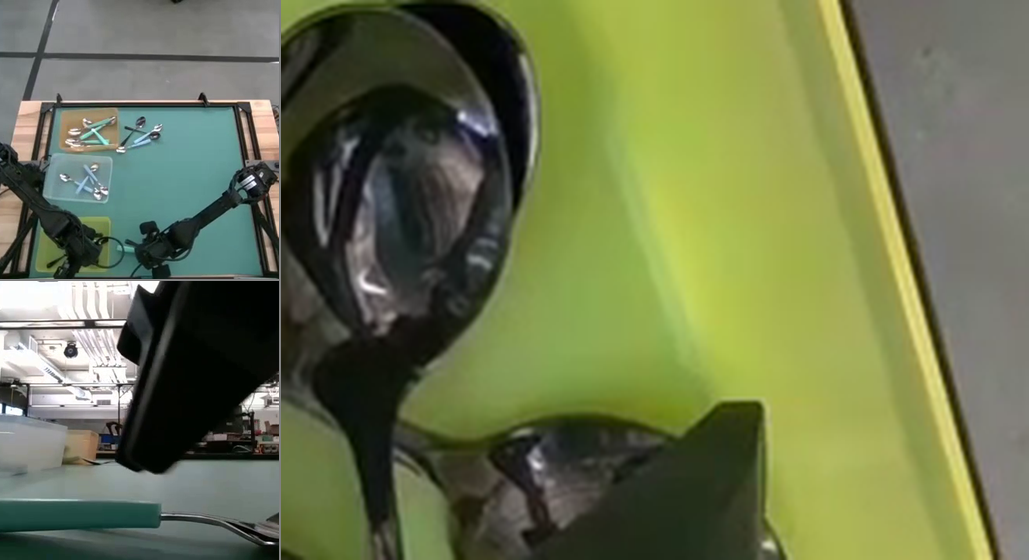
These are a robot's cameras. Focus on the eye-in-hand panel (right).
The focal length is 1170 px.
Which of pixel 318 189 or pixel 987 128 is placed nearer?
pixel 318 189

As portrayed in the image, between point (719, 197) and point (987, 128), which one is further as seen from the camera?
point (987, 128)

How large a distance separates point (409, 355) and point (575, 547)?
0.083 metres

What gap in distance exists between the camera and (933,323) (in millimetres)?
128

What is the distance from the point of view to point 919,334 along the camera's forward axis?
0.411ft

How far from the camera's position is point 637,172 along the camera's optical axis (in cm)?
18.2

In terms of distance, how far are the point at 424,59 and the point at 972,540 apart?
3.36 inches

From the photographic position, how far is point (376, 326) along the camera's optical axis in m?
0.150

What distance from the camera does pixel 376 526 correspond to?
0.169 metres

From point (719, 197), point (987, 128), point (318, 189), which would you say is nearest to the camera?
point (318, 189)

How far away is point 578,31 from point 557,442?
61 mm

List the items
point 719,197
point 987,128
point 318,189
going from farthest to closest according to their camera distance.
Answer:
1. point 987,128
2. point 719,197
3. point 318,189

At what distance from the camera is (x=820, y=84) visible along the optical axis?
0.122 metres

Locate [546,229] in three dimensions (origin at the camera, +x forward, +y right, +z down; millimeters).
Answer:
(180, -15, -8)

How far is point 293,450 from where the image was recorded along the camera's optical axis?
172mm

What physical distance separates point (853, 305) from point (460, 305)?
0.052 m

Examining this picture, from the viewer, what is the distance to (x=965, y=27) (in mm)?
1144

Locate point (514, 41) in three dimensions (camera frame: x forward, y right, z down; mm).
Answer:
(154, -17, -31)

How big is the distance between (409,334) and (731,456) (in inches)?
2.80

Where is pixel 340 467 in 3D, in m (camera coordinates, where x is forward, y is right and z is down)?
(0.174, -0.043, 0.026)

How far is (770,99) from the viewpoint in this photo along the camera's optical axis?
0.453ft

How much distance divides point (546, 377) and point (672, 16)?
5.9 centimetres
